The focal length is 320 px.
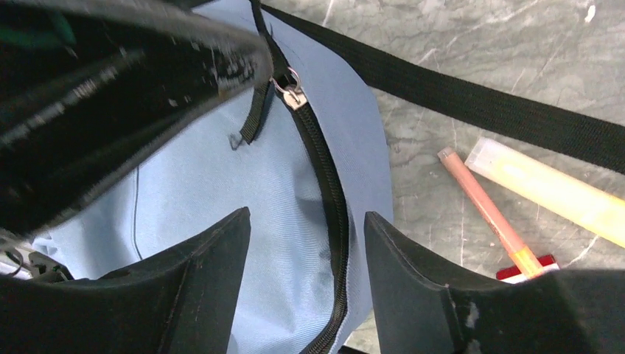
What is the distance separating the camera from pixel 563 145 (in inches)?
7.72

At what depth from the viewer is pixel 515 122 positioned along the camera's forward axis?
0.671 feet

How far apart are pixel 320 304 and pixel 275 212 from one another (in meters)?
0.066

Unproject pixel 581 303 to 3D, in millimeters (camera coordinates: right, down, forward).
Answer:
(26, 13, 31)

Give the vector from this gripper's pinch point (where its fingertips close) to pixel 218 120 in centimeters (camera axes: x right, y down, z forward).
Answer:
(-5.4, -5.2, 4.2)

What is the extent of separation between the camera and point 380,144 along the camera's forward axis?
22.5cm

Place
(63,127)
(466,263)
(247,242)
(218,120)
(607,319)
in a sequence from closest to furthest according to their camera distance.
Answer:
(607,319) < (63,127) < (247,242) < (218,120) < (466,263)

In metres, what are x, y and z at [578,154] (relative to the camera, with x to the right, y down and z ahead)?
(0.160, -0.013, 0.194)

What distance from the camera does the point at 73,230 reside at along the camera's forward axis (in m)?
0.250

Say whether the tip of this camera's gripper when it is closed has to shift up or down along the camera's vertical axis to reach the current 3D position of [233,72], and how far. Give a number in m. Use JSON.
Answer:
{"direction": "up", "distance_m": 0.049}

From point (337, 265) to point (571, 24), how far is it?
7.51 inches

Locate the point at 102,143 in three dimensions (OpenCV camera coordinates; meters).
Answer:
(-0.058, -0.009, 0.085)

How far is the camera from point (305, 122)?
0.464 feet

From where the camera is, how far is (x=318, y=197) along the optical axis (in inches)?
6.95

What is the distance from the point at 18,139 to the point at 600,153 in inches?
10.47

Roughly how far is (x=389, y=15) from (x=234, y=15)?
0.376ft

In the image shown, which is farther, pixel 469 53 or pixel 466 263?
pixel 466 263

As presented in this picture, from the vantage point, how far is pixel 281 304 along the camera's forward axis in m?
0.224

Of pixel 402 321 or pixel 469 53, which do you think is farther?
pixel 469 53

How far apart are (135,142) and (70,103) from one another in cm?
1.8

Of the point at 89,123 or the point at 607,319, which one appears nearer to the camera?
the point at 607,319

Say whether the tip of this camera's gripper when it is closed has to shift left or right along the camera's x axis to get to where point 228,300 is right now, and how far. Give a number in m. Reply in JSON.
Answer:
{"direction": "left", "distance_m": 0.027}

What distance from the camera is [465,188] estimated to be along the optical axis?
0.712 ft

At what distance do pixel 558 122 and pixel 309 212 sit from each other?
0.162 meters

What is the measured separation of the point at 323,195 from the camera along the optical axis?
149 mm

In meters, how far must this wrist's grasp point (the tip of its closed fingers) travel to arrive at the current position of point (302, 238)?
0.047

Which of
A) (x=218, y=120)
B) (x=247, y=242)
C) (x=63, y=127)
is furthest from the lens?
(x=218, y=120)
